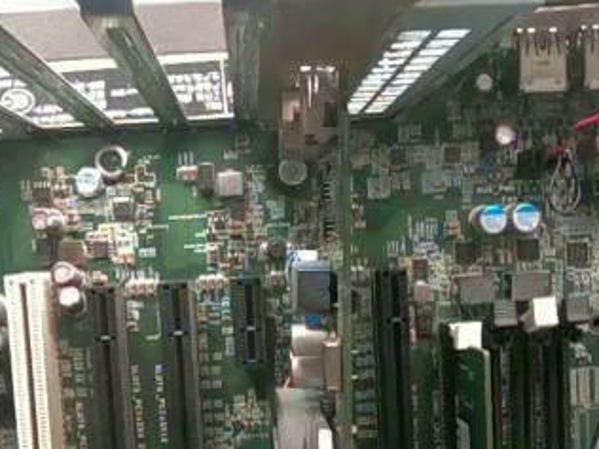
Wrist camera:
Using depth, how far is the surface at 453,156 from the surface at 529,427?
Just about 8.3 centimetres.
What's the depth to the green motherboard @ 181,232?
21.6 centimetres from the camera.
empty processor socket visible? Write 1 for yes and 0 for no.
0
